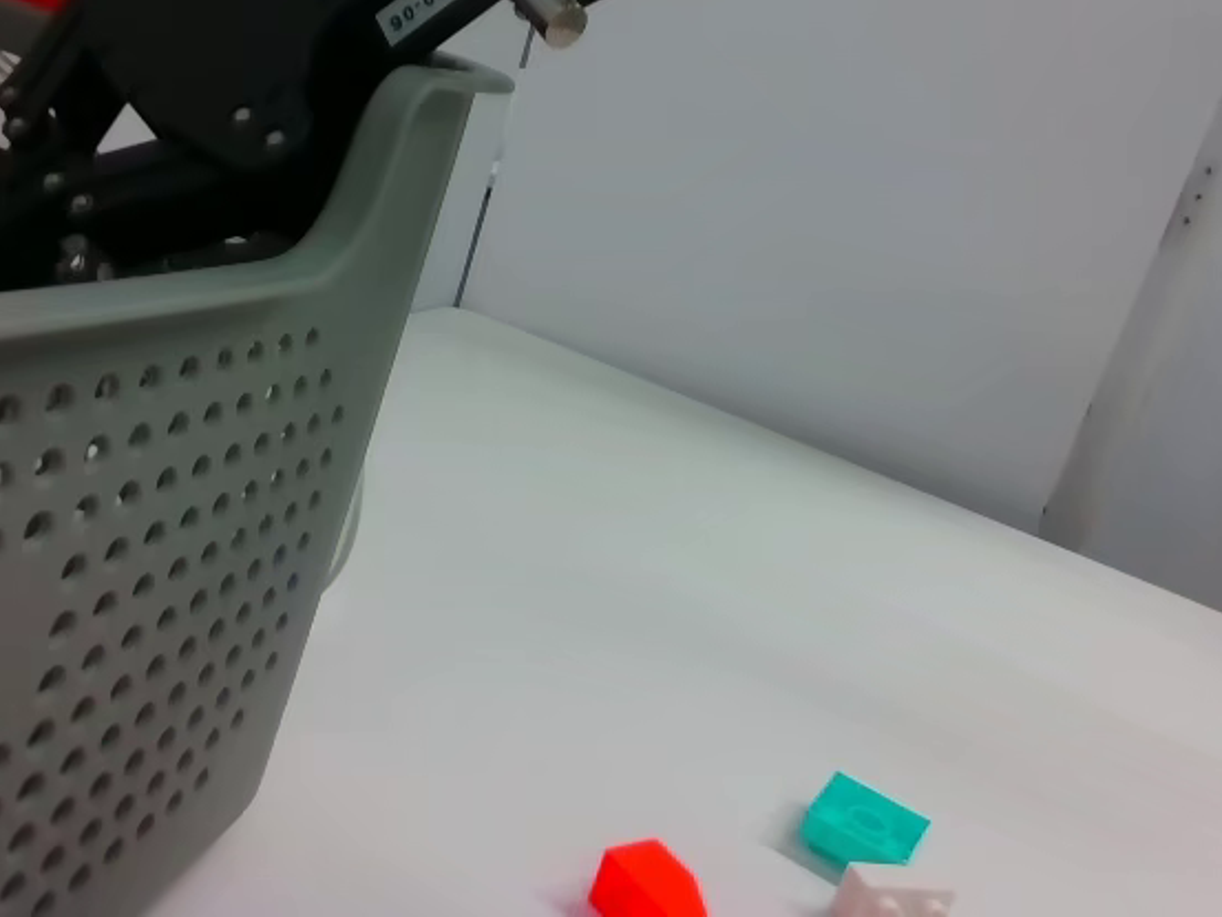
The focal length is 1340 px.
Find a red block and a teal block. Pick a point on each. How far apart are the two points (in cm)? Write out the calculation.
Red block: at (648, 880), depth ≈ 32.5 cm
Teal block: at (862, 820), depth ≈ 40.1 cm
Gap in the image plane ≈ 7.2 cm
Depth gap = 40.1 - 32.5 = 7.6 cm
Total distance = √(gap in the image plane² + depth gap²) = √(7.2² + 7.6²) = 10.5 cm
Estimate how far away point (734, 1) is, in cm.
80.8
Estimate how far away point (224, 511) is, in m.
0.250
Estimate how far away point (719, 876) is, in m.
0.368
